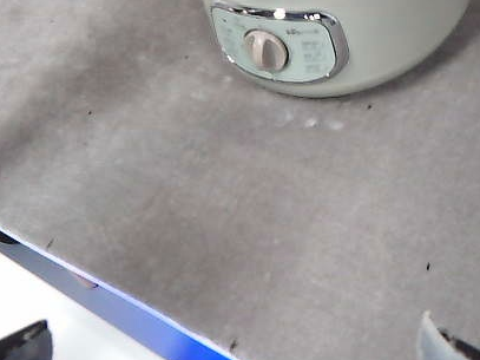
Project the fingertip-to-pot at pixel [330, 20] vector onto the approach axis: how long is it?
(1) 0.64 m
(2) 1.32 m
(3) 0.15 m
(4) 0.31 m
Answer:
4
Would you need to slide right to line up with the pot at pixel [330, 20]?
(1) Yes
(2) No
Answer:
1
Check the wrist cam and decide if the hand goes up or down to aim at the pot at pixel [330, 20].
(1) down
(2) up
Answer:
2
